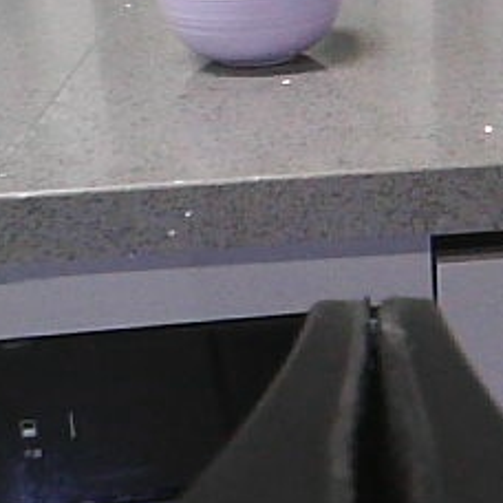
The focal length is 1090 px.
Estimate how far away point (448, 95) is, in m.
0.664
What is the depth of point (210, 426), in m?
0.610
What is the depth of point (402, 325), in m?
0.109
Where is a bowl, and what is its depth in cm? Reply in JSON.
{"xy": [257, 9], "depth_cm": 69.5}
